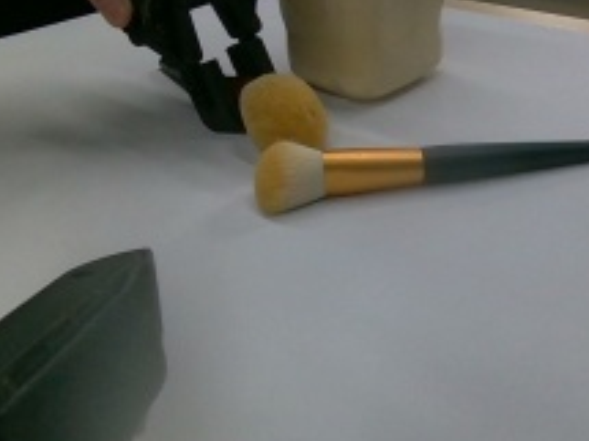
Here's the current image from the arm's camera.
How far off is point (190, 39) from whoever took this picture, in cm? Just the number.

32.0

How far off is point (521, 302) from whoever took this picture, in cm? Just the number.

20.3

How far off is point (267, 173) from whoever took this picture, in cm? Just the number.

26.6

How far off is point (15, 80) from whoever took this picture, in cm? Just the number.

46.3

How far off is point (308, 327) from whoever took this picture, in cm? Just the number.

21.2

